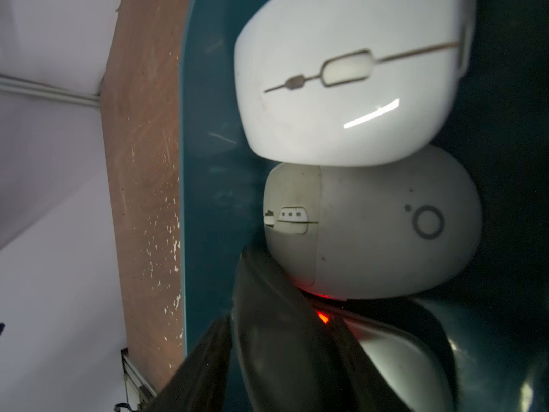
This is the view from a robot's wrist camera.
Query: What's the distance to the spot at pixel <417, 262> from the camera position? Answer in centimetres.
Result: 8.3 cm
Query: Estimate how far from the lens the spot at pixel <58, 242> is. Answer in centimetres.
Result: 61.1 cm
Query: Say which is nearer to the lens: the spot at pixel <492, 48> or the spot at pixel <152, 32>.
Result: the spot at pixel <492, 48>
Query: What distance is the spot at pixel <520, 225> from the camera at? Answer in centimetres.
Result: 8.0 cm
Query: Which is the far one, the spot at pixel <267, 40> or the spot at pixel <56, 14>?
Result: the spot at pixel <56, 14>
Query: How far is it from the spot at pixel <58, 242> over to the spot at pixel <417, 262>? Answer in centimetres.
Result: 81.8 cm
